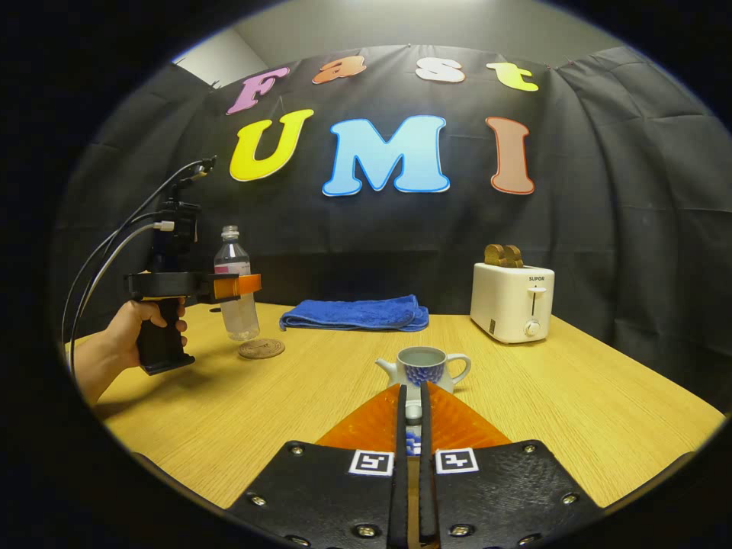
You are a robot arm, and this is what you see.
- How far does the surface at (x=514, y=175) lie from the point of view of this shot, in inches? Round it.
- ~22 inches
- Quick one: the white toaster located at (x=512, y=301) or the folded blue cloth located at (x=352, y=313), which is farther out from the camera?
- the folded blue cloth
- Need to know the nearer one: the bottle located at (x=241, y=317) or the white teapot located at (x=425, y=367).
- the white teapot
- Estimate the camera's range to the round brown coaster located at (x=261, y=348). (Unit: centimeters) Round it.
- ~43 centimeters
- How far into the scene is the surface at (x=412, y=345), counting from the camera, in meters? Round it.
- ~0.45 meters
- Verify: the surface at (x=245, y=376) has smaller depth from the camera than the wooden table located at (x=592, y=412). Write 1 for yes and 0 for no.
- 0
